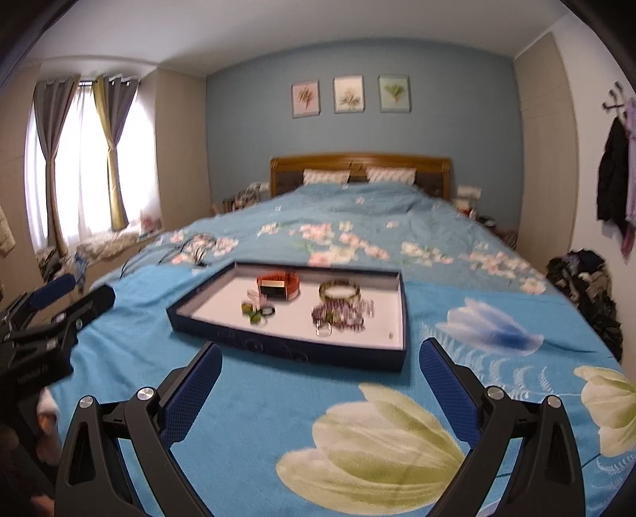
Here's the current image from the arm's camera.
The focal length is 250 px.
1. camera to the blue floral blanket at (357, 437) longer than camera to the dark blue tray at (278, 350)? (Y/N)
N
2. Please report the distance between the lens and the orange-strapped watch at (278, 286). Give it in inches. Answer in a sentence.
The orange-strapped watch at (278, 286) appears at a camera distance of 13.9 inches.
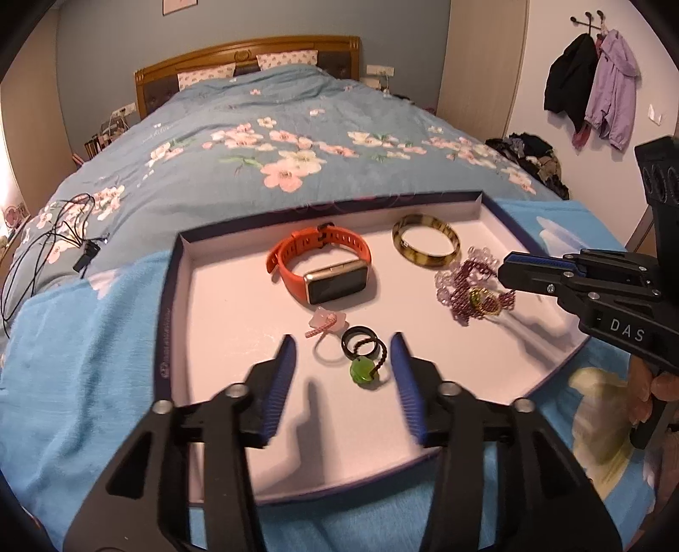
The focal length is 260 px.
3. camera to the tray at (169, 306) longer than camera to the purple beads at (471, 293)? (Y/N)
N
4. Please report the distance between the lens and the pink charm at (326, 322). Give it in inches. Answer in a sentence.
The pink charm at (326, 322) appears at a camera distance of 6.3 inches.
